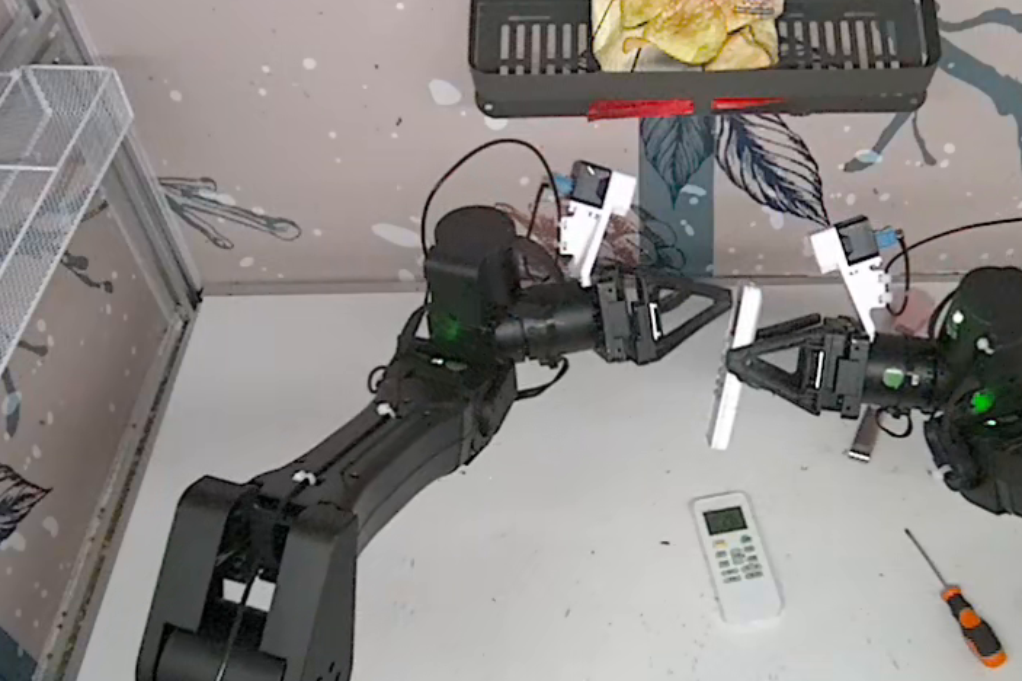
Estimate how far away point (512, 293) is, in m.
0.763
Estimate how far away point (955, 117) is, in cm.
111.8
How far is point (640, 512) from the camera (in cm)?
102.5
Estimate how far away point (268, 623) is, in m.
0.528
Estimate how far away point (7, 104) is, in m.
0.896
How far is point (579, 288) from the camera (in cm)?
80.1
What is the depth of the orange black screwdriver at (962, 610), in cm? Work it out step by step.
Actual size ≈ 12.6 cm
Edge pixels: (924, 550), (999, 670)
Size in pixels = √((999 − 924)² + (670 − 550)²) = 142 px
Focal length ≈ 1060 px
Distance = focal length × actual size ÷ size in pixels = 1060 × 12.6 ÷ 142 = 94.1 cm
